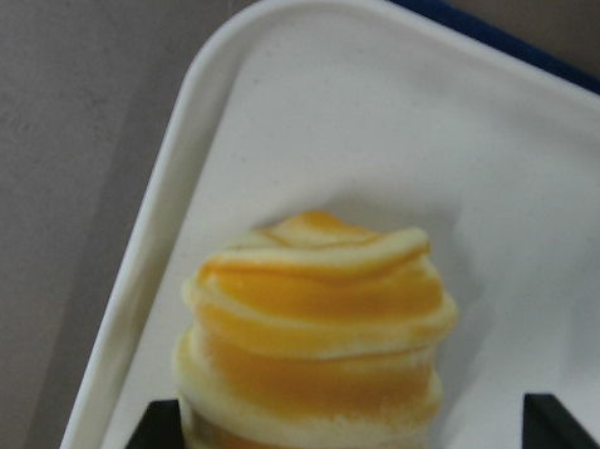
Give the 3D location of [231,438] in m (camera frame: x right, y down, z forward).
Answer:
(-0.015, 0.046, 0.126)

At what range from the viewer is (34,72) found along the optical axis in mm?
141

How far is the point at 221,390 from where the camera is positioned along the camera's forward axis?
124mm

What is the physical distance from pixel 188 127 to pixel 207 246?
0.110 ft

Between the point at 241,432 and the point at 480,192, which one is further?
the point at 480,192

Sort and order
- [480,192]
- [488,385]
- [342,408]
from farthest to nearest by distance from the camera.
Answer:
1. [488,385]
2. [480,192]
3. [342,408]

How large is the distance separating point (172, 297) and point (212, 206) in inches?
1.15

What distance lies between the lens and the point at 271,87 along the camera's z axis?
0.458 ft

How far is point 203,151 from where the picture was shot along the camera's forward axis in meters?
0.145

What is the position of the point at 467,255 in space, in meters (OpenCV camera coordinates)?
(0.045, 0.008, 0.156)

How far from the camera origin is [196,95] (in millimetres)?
135

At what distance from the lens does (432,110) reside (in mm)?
142

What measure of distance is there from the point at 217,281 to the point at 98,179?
0.160ft

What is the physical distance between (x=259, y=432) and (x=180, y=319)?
4.9cm

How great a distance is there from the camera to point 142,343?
0.165 metres

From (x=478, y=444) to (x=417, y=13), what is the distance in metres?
0.127

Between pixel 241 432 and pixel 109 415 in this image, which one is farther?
pixel 109 415

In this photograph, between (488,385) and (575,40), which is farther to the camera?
(488,385)

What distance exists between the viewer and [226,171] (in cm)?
14.8

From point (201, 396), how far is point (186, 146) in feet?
0.191

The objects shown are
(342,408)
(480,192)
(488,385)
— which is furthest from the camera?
(488,385)

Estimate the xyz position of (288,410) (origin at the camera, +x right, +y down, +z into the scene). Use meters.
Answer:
(-0.002, 0.039, 0.123)

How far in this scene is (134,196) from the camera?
0.153 meters
